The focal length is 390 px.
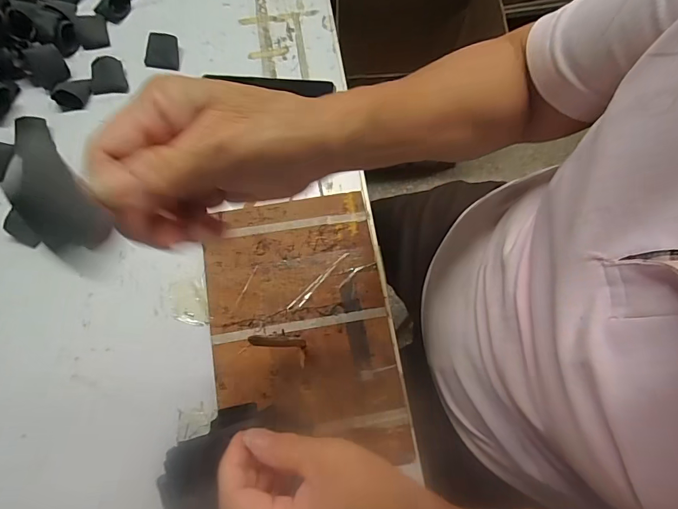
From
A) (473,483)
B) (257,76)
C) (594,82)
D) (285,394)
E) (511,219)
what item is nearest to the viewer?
(594,82)

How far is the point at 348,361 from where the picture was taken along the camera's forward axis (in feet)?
1.28

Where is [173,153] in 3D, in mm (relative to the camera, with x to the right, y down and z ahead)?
(-66, -40, 156)

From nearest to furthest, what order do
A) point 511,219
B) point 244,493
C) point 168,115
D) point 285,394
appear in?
point 168,115 → point 244,493 → point 511,219 → point 285,394

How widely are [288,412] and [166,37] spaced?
454mm

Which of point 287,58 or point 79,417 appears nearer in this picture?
point 79,417

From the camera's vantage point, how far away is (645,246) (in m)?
0.21

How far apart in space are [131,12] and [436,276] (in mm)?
509

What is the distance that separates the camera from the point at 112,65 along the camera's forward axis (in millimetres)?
469

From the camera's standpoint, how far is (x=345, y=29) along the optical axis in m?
0.97

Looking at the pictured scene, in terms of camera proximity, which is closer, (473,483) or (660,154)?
(660,154)

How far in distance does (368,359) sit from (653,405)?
0.755 feet

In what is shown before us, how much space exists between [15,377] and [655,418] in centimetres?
52.3

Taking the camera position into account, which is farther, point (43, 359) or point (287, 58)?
point (287, 58)

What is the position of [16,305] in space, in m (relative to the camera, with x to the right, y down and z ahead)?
(-0.345, 0.054, 0.413)

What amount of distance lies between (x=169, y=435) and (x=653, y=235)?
0.41 metres

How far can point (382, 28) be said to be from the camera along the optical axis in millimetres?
987

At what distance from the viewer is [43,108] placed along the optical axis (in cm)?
47.0

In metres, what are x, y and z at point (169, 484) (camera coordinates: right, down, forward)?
(-0.156, 0.211, 0.358)

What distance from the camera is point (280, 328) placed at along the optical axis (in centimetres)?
39.5

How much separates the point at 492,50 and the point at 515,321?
198 mm

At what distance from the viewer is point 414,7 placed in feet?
3.16

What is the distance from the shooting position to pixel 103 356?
0.40 metres
